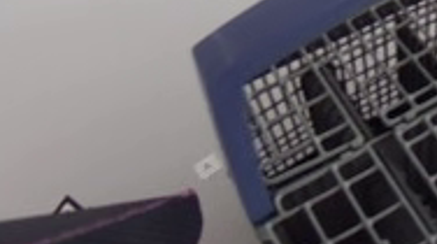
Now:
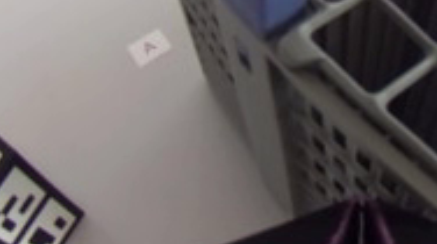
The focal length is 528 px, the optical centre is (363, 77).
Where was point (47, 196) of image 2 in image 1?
out of view
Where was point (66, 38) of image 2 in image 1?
[150, 158]
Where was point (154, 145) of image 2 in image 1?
[212, 232]
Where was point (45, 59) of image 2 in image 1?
[136, 172]
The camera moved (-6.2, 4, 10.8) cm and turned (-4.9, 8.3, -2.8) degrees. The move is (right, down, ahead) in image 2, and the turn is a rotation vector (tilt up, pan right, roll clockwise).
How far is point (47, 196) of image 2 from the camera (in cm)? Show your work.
In image 1: out of view, so can't triangulate
Depth by eye ≈ 16.2 cm
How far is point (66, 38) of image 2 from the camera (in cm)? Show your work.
In image 1: (150, 158)
Lens distortion: too large to triangulate
Depth by eye ≈ 23.4 cm
